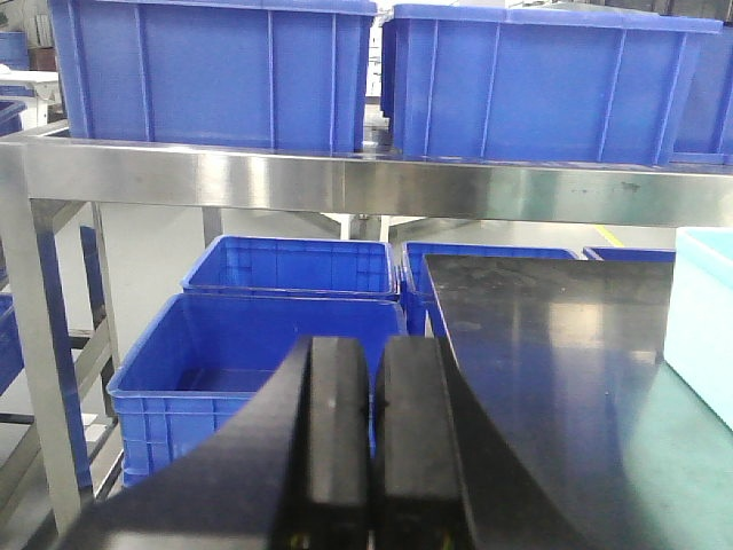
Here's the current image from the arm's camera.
Q: Depth of the surface at (601,378) from the viewer?
[a] 8.7 centimeters
[b] 40.7 centimeters
[c] 4.0 centimeters
[d] 18.8 centimeters
A: b
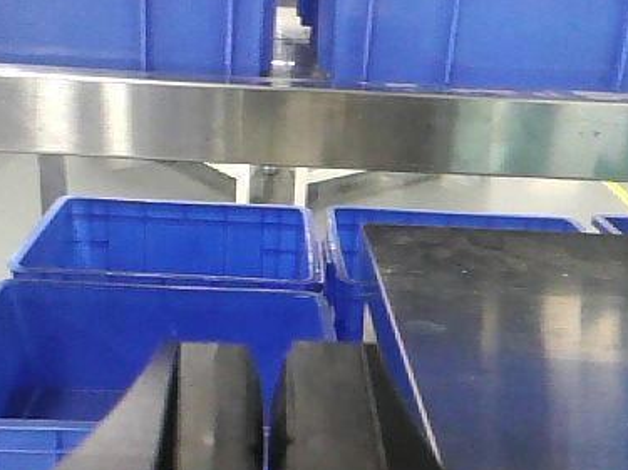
Q: Depth of the surface at (464,390) from the viewer?
[a] 42.9 centimeters
[b] 29.0 centimeters
A: a
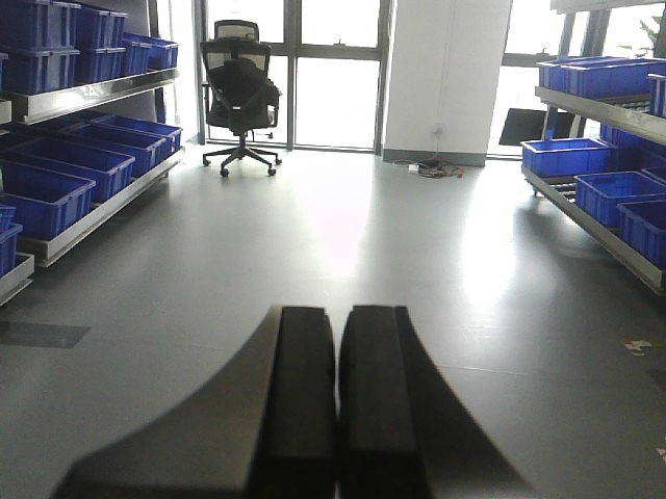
Q: Depth of the surface at (122,172) from the viewer?
[a] 430.1 centimeters
[b] 256.5 centimeters
A: b
